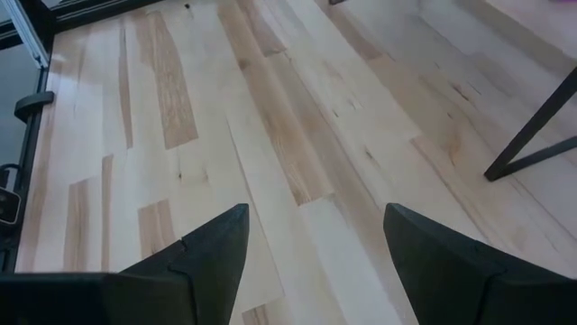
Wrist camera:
the spot at (543,88) observed depth: 14.5 in
camera-nearest of the spot at (305,19) and the spot at (432,102): the spot at (432,102)
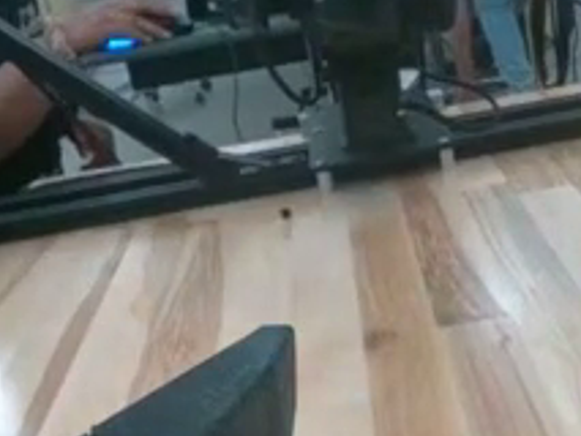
the spot at (396,312) observed depth: 21.0 in
camera-nearest of the spot at (132,164) and the spot at (568,137): the spot at (568,137)
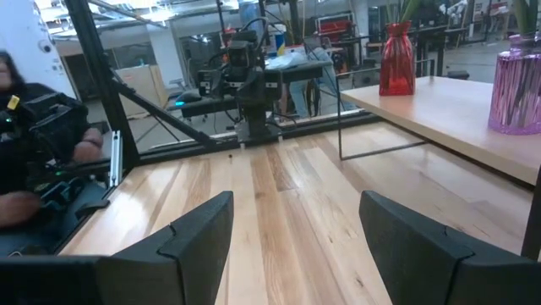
the spot at (292,219) observed depth: 16.7 in
camera-nearest of the spot at (365,180) and the spot at (145,31): the spot at (365,180)
